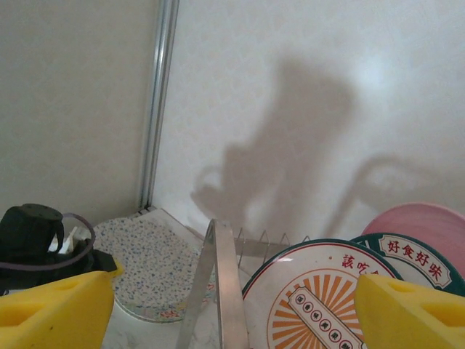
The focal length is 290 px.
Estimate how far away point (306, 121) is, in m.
0.57
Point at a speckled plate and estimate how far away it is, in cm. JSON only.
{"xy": [158, 261], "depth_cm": 66.1}
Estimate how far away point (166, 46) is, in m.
0.73
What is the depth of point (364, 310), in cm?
8.7
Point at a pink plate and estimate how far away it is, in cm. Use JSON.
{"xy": [434, 225], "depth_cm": 27.9}
